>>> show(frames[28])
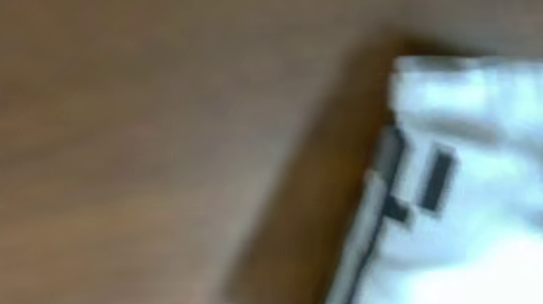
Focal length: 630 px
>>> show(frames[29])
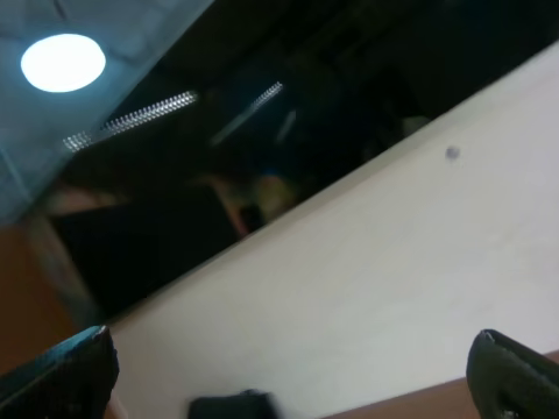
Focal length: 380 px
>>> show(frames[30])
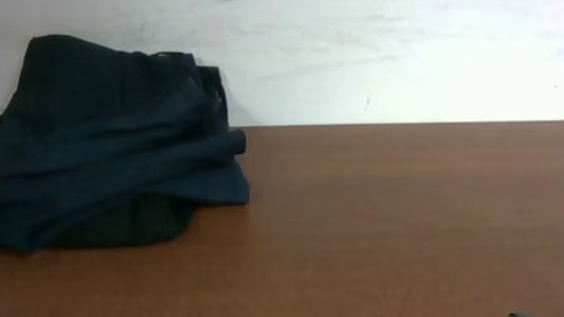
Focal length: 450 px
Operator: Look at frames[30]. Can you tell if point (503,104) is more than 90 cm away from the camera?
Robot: Nope
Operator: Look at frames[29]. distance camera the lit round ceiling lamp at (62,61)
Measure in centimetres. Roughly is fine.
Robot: 115 cm
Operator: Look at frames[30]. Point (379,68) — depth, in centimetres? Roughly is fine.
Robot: 61 cm
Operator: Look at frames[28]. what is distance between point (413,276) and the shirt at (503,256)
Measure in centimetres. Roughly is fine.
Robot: 4 cm
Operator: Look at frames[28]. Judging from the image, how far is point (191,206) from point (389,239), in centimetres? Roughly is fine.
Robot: 8 cm
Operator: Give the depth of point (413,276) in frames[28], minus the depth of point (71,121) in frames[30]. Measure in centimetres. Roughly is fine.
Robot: -19 cm
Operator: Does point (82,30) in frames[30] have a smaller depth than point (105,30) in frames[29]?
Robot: Yep
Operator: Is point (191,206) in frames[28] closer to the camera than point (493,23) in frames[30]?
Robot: Yep
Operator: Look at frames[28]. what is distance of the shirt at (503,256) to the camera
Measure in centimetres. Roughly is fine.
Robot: 25 cm
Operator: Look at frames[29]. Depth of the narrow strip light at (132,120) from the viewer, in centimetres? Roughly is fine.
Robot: 171 cm
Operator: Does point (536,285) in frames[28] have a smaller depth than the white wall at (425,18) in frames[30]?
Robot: Yep
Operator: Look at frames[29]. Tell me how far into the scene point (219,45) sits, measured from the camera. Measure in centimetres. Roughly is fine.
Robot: 145 cm
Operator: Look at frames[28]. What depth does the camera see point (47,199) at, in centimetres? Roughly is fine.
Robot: 22 cm
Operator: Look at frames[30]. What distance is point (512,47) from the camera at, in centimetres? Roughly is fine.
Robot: 60 cm
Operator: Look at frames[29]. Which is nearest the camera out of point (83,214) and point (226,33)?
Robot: Point (226,33)
